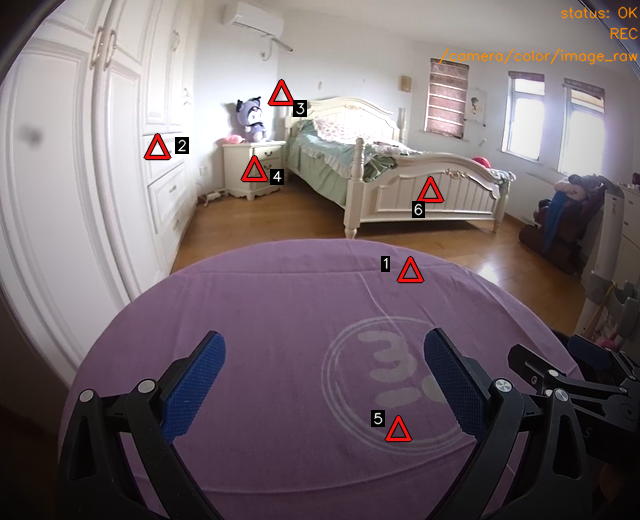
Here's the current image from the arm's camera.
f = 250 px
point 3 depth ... 9 feet
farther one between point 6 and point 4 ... Point 4
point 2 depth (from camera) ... 3 feet
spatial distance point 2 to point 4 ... 5 feet
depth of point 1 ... 1 foot
